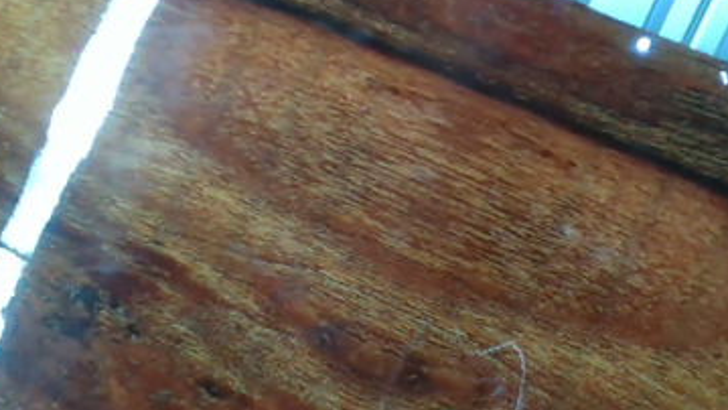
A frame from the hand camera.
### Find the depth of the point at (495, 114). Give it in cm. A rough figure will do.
Close to 48 cm.

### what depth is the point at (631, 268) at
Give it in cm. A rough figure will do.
It's 46 cm away.

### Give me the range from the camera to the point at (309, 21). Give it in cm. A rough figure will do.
Approximately 50 cm.

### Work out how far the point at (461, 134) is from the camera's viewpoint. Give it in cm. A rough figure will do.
Around 48 cm.

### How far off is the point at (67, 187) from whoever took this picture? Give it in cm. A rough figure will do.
53 cm, roughly.

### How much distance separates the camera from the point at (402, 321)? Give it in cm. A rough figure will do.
48 cm.

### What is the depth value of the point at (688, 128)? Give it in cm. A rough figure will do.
Somewhere near 45 cm.

